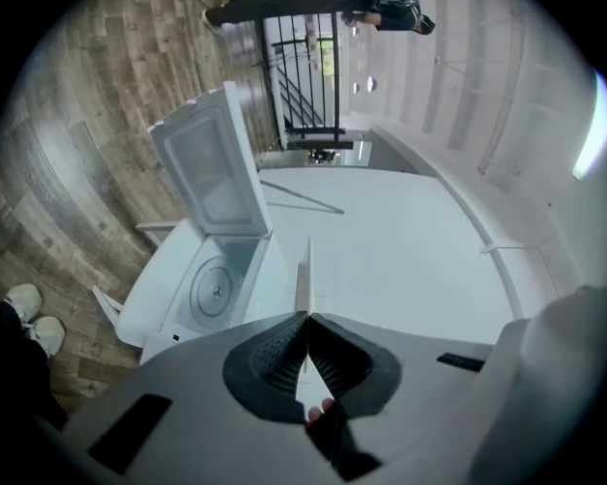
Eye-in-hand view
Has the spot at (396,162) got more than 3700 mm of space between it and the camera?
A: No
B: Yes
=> A
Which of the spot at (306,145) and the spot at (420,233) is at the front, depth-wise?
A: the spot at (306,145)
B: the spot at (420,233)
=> B
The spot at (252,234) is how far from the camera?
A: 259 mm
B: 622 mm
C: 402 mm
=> C
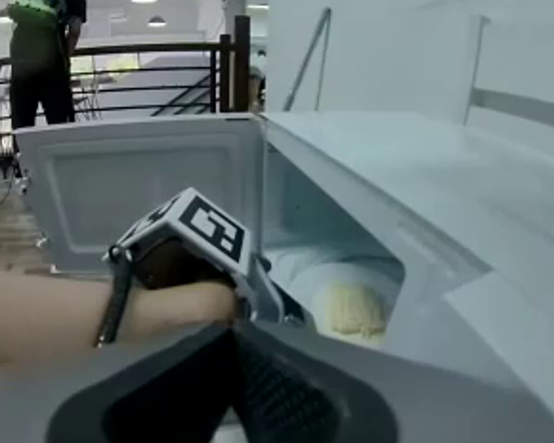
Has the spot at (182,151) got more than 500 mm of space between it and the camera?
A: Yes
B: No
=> B
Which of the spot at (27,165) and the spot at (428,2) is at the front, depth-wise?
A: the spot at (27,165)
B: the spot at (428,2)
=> A
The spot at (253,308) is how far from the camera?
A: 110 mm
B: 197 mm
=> B
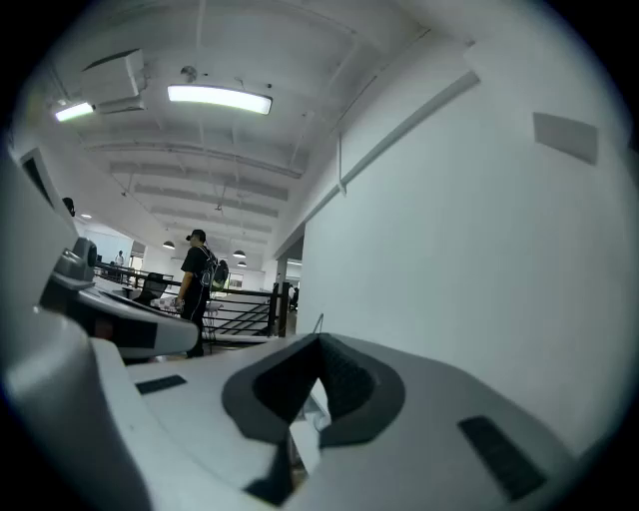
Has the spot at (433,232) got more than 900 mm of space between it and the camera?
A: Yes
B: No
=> B
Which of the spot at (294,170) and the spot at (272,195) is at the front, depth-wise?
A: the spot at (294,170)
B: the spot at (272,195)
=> A
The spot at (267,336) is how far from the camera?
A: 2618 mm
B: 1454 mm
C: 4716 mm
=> A
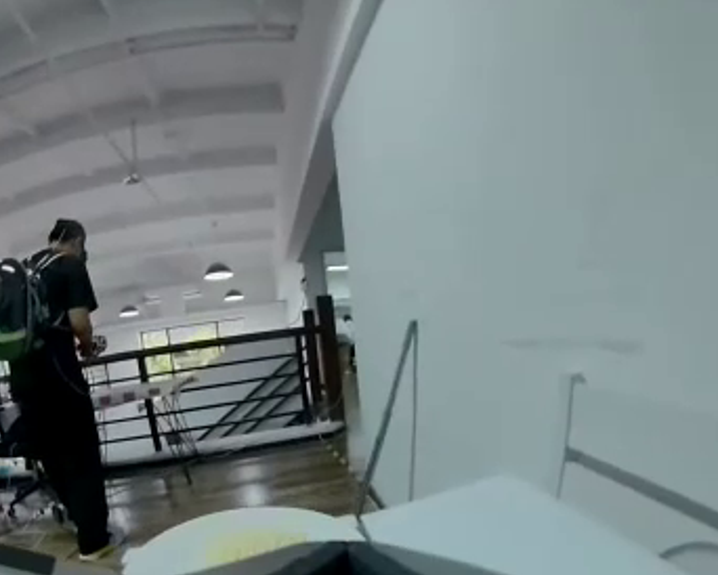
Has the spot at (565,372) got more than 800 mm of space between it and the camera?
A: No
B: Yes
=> A
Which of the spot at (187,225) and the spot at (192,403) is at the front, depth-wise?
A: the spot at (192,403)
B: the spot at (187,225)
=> A
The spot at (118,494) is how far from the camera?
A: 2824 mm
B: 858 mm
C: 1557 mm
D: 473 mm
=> C
